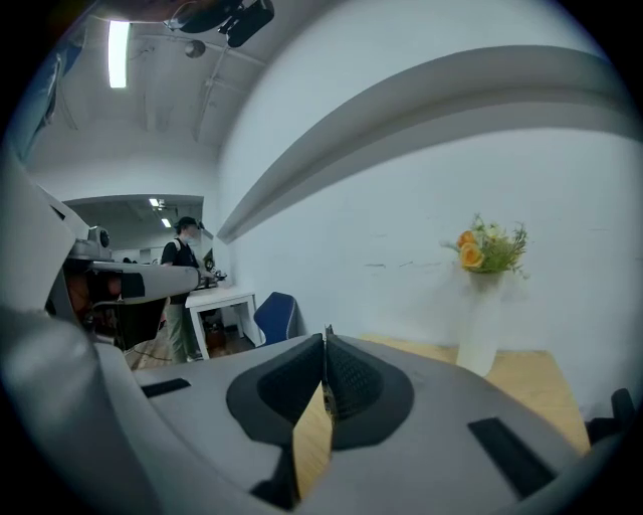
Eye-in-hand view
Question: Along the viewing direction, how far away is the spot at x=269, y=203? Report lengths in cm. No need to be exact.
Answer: 105 cm

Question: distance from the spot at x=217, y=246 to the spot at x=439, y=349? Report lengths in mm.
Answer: 2857 mm

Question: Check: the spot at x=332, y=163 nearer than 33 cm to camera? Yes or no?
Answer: no

